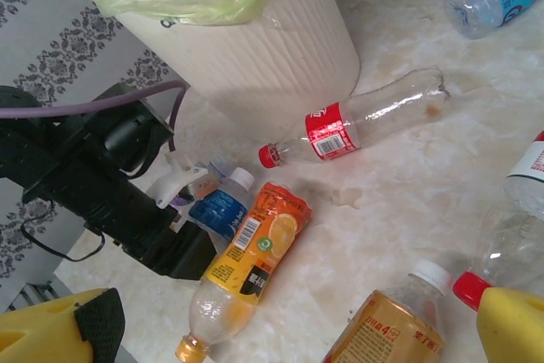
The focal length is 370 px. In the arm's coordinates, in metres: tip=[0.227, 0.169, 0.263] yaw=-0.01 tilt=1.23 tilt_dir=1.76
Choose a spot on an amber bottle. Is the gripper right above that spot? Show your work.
Amber bottle: at (389, 351)
Spot straight below the gripper: below the picture
Gap right in the picture ≈ -0.035 m
Gap up in the picture ≈ 0.037 m
Picture right, in the arm's axes = (cos(yaw), sin(yaw)) = (cos(-0.01), sin(-0.01)) = (1.000, -0.010)
Picture up, in the arm's axes = (-sin(yaw), cos(yaw)) = (0.010, 1.000)
Move = gap right × picture right + gap up × picture up = -0.035 × (1.000, -0.010) + 0.037 × (0.010, 1.000) = (-0.035, 0.037) m
New position = tip + move = (0.227, 0.169) + (-0.035, 0.037) = (0.192, 0.206) m
Length of the move = √((-0.035)² + 0.037²) = 0.051 m
Lined up (within 0.02 m)? 0.051 ≥ 0.02, so no
